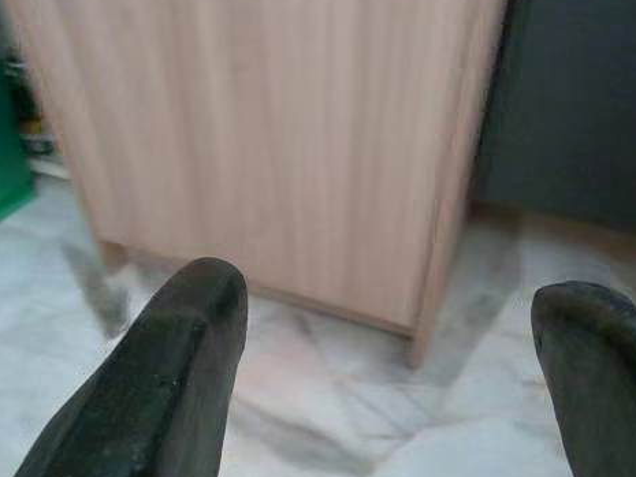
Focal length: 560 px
If you stretched a string from the spot at pixel column 141, row 275 straight to the spot at pixel column 252, row 213, how long would it be? (in cm) Return JSON.
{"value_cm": 32.5}
what is distance between the spot at pixel column 86, row 254 and the spot at pixel column 145, row 211
(in cm) Return JSON.
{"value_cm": 25.0}
What's the depth of the spot at pixel column 141, row 275 in this frame? (in cm) Return JSON.
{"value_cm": 99.4}
What depth does the camera see the spot at pixel column 259, row 149 at? (in cm) Return JSON.
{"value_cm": 70.4}
Could you tell me how far apart the spot at pixel column 442, row 44 and the spot at pixel column 259, row 149 really are? (in cm) Return JSON.
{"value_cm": 26.7}
Is the spot at pixel column 145, row 211 nearer than 40 cm to the camera or not? Return JSON.
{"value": false}
Tell me the distance from the viewpoint to the spot at pixel column 86, row 254. (in cm) Return JSON.
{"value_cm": 103.6}
